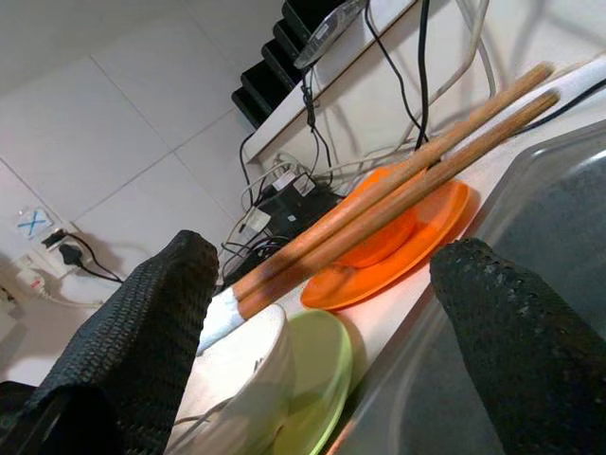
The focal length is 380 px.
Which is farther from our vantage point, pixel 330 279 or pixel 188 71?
pixel 188 71

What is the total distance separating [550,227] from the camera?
32.4 cm

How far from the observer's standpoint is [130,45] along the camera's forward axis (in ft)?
2.863

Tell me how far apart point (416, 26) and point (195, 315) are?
0.493m

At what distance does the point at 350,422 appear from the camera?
249 millimetres

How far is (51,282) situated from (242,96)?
0.556 metres

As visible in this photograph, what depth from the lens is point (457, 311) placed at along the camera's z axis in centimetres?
8.8

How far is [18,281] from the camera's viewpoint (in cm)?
73.0

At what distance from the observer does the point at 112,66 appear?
85.1 centimetres

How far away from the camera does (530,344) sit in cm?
6.5

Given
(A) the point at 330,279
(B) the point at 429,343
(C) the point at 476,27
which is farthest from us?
(A) the point at 330,279

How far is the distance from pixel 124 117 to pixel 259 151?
30.8 cm

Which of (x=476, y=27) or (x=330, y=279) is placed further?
(x=330, y=279)

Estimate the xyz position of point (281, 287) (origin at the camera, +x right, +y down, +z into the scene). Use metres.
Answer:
(-0.007, 0.023, 0.140)

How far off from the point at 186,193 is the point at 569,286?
74.7 centimetres

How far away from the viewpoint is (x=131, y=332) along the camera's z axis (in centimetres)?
6.2

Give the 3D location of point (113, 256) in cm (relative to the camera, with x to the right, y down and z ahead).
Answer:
(-39.0, 6.6, 78.7)

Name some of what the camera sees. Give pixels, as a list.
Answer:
- chopsticks (398, 193)
